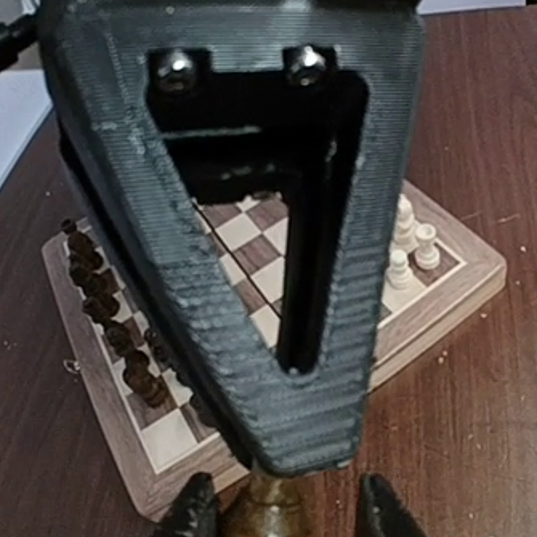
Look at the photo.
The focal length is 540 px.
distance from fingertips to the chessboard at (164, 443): 25.0 centimeters
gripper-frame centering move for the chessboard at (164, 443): left 7.8 centimeters, down 17.2 centimeters
